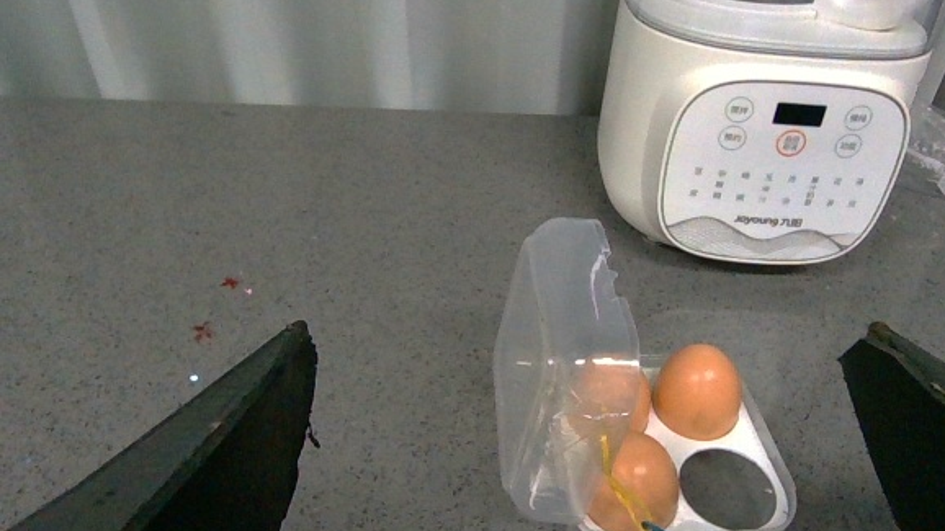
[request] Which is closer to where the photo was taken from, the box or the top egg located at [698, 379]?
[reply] The box, I think.
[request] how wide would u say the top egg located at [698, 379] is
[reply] Just about 4.1 centimetres.
